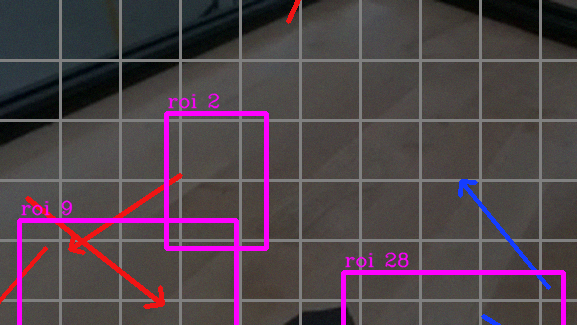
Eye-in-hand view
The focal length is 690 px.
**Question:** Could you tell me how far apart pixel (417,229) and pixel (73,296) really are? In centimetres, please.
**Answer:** about 19.6 cm

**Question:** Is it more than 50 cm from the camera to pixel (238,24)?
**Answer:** yes

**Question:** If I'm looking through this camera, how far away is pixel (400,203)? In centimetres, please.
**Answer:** about 45.0 cm

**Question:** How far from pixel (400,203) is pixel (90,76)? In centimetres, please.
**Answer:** about 23.6 cm

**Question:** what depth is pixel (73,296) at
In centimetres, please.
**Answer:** about 36.1 cm

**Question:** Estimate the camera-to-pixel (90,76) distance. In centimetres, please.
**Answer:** about 52.1 cm

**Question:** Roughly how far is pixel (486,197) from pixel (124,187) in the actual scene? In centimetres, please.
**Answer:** about 23.2 cm

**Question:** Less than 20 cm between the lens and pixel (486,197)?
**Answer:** no

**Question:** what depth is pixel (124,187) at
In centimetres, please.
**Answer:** about 43.9 cm

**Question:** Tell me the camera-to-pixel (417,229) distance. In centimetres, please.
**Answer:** about 42.7 cm

